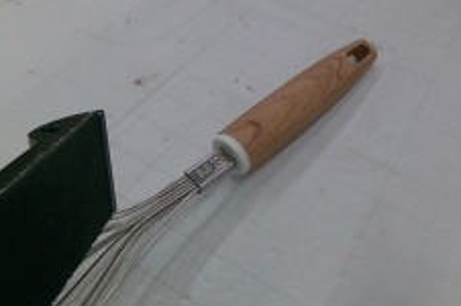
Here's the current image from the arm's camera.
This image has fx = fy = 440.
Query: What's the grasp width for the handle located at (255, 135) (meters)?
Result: approx. 0.024 m
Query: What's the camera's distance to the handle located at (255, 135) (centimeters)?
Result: approx. 19.3 cm
